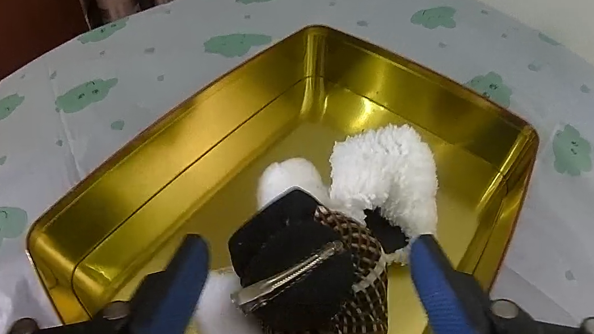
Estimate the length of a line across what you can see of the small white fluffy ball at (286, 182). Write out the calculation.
Physical size ≈ 3.4 cm
Edge pixels: (257, 185), (322, 180)
Apparent size = √((322 − 257)² + (185 − 180)²) = 65 px
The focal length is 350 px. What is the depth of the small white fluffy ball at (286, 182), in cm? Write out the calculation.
Distance from the camera = focal length × physical size ÷ apparent size = 350 × 3.4 ÷ 65 = 18.3 cm
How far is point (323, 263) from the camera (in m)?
0.124
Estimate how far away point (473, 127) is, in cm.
21.0
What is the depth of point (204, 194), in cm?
21.1
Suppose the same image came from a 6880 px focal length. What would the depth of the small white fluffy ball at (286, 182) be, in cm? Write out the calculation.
Distance from the camera = focal length × physical size ÷ apparent size = 6880 × 3.4 ÷ 65 = 359.9 cm
